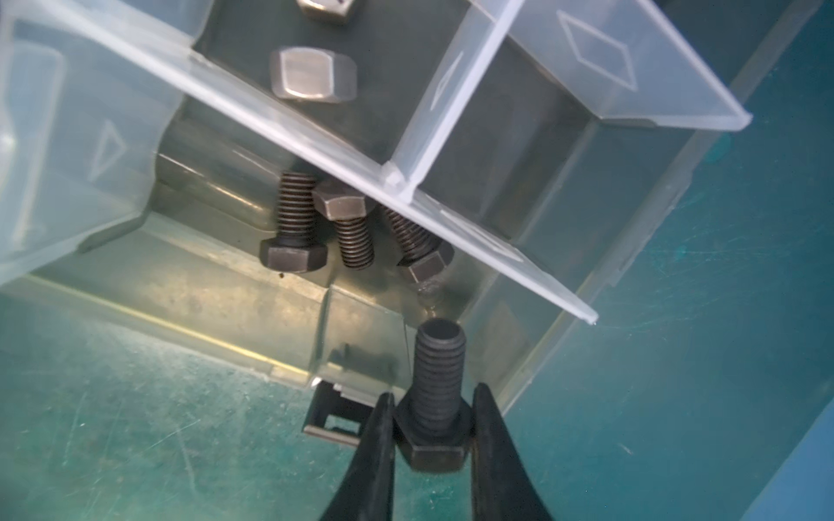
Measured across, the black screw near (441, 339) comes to 1.3 cm.
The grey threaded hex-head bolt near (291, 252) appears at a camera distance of 10.8 cm.
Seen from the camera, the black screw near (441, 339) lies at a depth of 7.4 cm.
